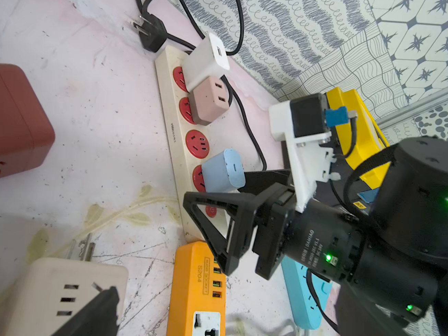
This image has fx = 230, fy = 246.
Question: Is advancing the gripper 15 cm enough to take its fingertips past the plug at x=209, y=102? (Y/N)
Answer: N

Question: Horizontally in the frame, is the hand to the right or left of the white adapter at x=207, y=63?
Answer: right

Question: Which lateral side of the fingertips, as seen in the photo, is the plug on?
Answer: left

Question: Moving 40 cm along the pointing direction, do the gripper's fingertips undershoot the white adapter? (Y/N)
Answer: N

